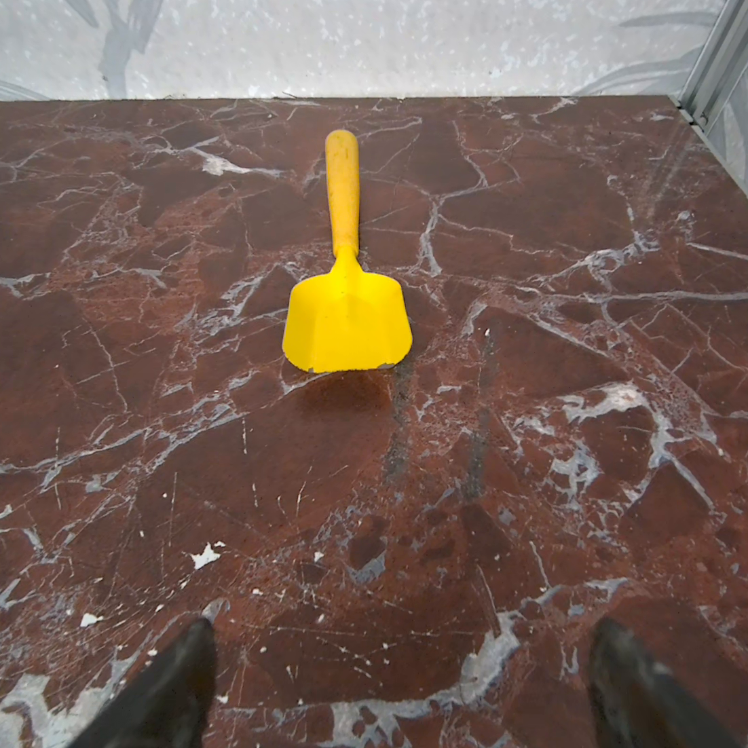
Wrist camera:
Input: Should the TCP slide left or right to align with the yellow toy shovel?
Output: Left.
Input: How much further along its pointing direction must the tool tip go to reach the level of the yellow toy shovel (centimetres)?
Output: 19.3 centimeters.
